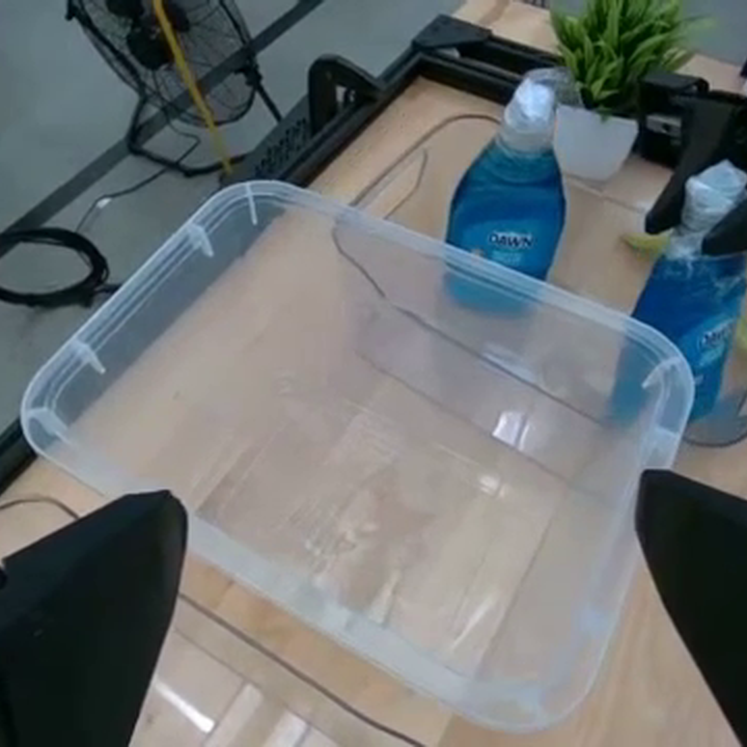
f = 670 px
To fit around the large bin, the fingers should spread 256 mm.
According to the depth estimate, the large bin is 427 mm from the camera.
